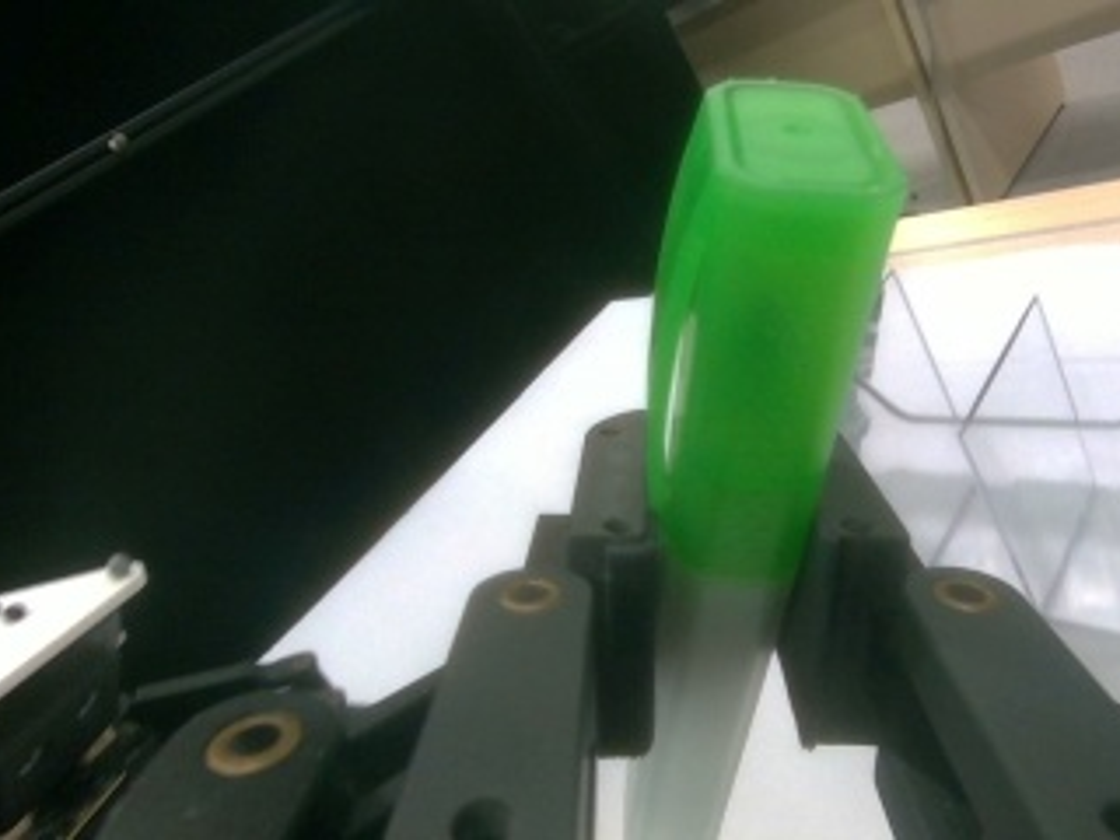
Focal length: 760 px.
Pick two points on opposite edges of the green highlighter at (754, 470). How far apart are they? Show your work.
True size ≈ 1.8 cm
Edge pixels: (648, 440), (820, 489)
Size in pixels = √((820 - 648)² + (489 - 440)²) = 179 px
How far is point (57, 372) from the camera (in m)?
0.98
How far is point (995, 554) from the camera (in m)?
0.23
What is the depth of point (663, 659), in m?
0.09
